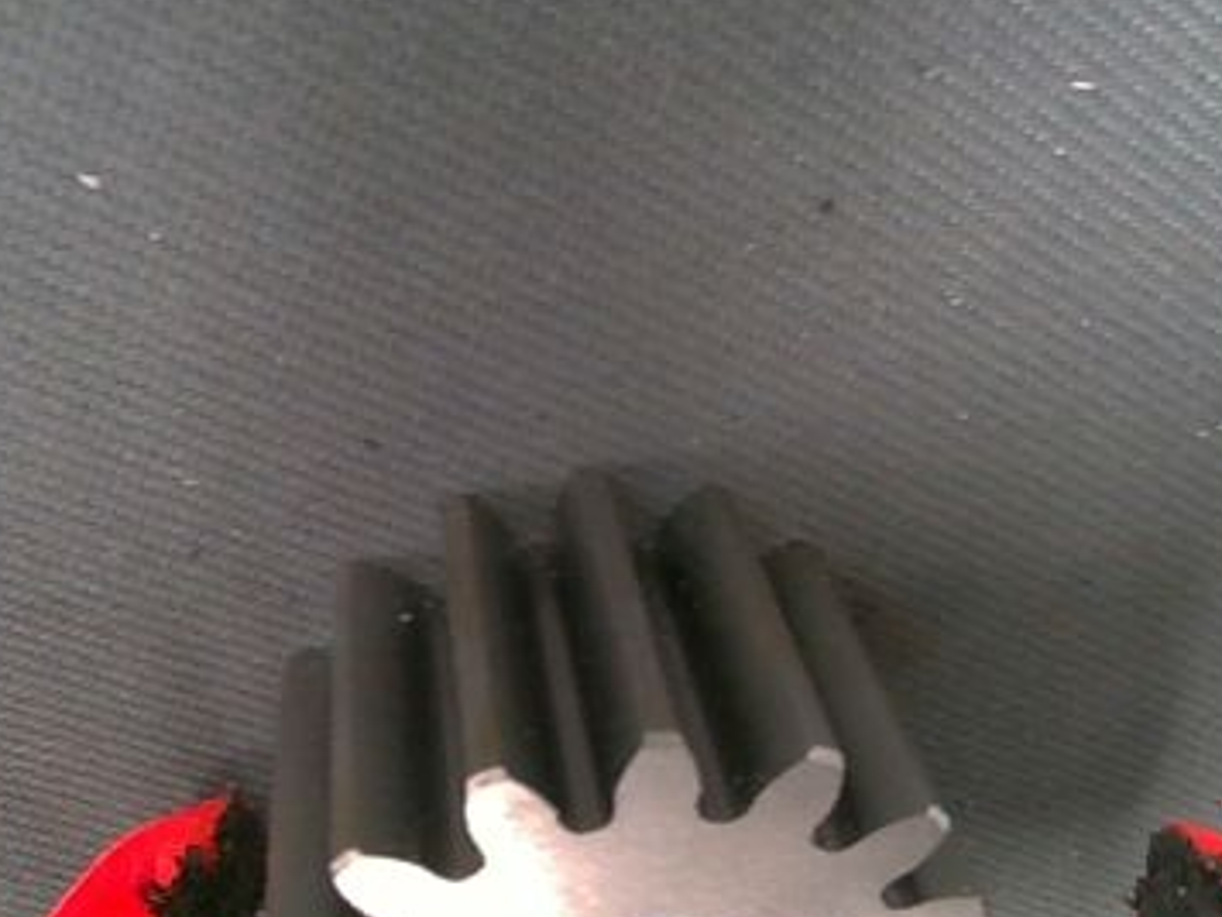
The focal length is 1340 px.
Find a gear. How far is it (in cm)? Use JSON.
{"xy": [612, 784], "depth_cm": 6.7}
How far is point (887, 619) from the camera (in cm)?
9.4
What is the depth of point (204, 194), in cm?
7.0
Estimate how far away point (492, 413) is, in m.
0.080
